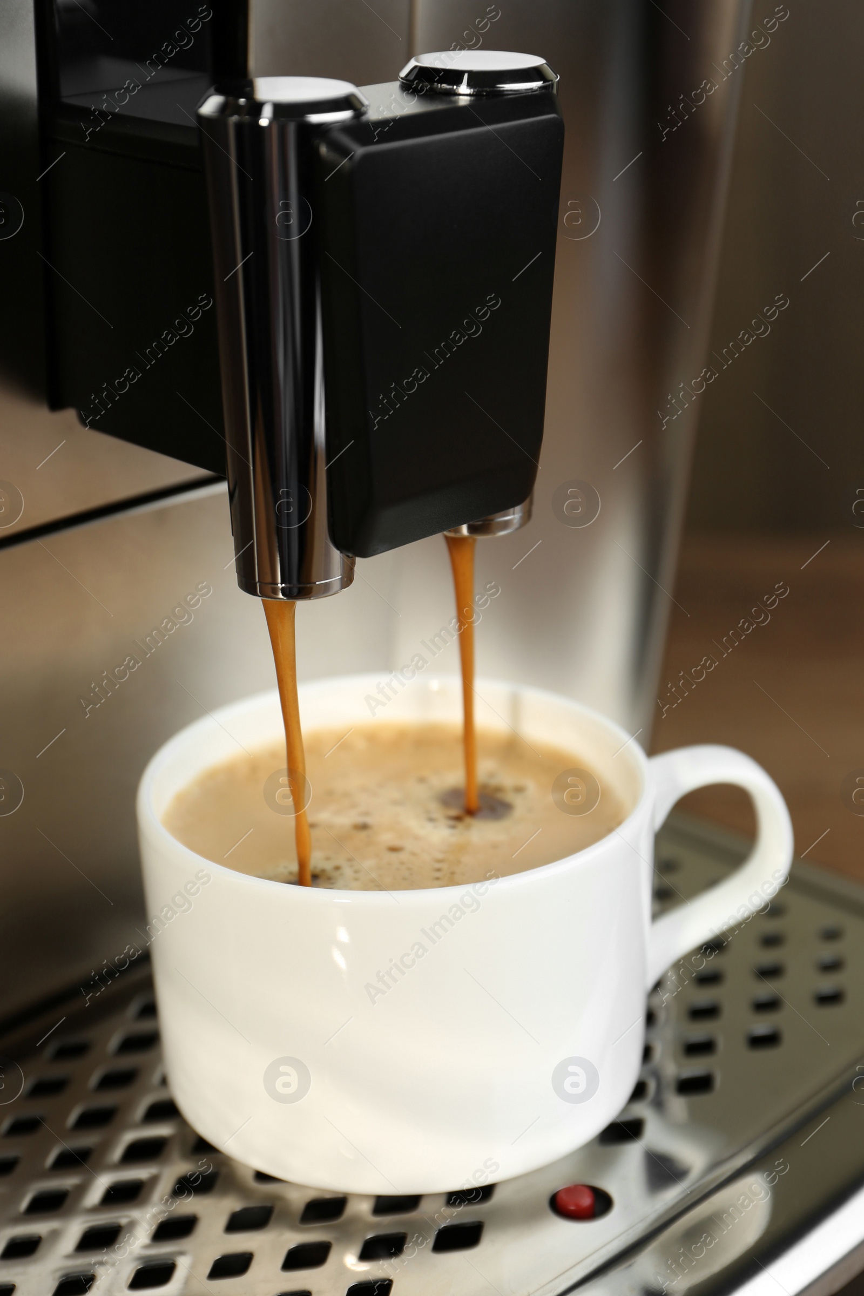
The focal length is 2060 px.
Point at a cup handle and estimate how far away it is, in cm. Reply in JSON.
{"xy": [744, 876], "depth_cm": 38.7}
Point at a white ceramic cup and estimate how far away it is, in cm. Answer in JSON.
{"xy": [453, 1002], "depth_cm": 33.3}
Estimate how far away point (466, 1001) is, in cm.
33.3
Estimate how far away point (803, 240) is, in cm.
40.4
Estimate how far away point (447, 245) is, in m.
0.289
